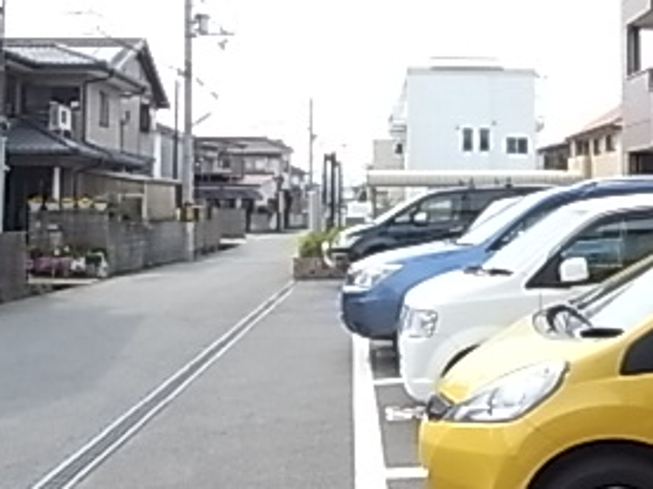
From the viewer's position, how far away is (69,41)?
40941mm

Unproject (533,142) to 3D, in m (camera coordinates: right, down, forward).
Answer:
(10.21, -5.01, 50.86)

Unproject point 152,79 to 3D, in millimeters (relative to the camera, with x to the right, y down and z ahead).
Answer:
(-7146, -6886, 43899)

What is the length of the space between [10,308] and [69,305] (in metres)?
0.94

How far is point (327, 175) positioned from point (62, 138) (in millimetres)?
9038

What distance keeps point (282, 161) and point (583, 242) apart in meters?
72.2

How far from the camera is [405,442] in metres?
7.18

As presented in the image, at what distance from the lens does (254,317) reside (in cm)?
1576

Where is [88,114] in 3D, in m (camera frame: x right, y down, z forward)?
(-7.55, -4.19, 34.18)

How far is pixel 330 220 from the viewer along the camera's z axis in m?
34.9

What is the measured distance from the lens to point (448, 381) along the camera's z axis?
494 centimetres

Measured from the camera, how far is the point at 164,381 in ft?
33.2

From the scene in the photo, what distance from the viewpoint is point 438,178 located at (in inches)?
1491

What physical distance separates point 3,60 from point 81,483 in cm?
2446

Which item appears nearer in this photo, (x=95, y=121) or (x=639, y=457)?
(x=639, y=457)

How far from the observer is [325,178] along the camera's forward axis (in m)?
35.7

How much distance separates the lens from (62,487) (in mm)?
6338

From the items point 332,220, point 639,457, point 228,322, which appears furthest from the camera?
point 332,220

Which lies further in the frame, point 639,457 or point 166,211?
point 166,211

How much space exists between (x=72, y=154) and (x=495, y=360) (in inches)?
1021

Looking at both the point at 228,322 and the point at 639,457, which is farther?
the point at 228,322

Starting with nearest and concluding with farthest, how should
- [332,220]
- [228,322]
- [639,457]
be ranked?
[639,457] → [228,322] → [332,220]

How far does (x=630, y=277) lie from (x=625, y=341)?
103cm
